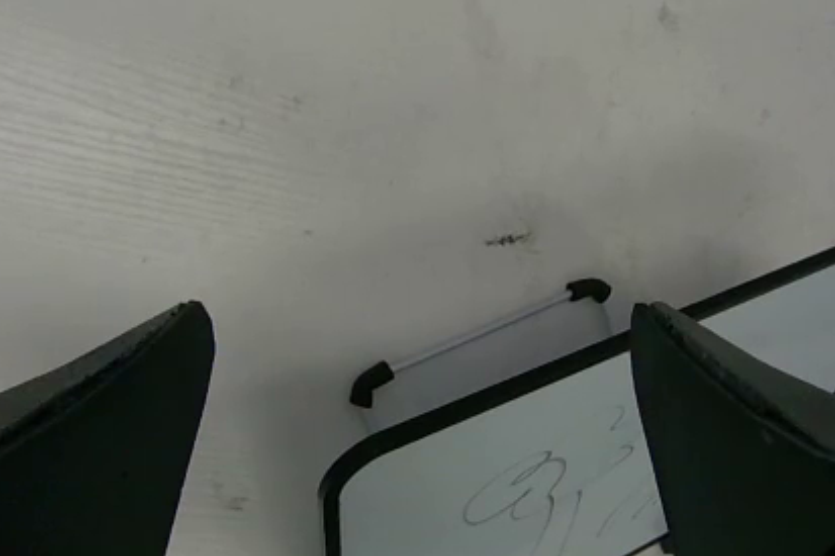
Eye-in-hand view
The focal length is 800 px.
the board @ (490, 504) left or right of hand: right
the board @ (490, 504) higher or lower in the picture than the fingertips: lower
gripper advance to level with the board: 2.5 centimeters
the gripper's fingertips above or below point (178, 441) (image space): above
